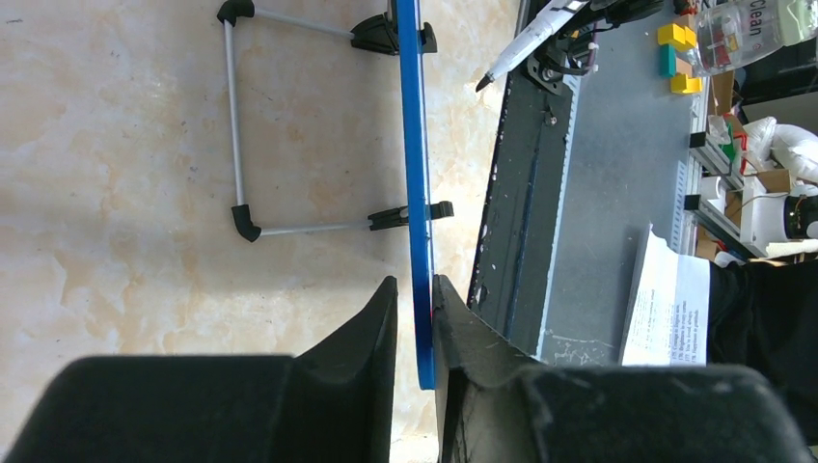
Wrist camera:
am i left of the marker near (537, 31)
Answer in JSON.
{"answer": true}
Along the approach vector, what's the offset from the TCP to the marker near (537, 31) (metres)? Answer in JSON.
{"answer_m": 0.081}
